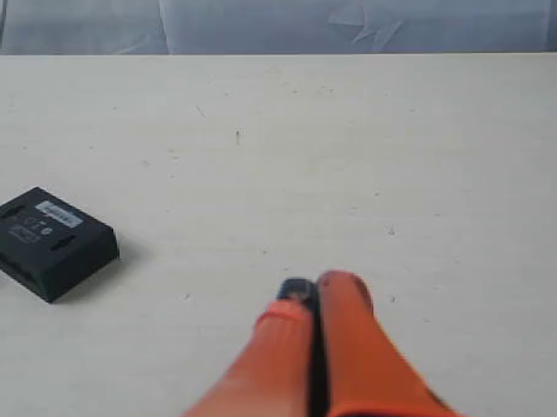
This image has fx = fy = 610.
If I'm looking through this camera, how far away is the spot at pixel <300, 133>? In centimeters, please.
52.9cm
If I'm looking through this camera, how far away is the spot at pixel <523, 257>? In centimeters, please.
39.2cm
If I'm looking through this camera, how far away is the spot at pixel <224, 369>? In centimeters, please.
33.9cm
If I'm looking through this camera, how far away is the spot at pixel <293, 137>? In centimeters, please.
52.6cm
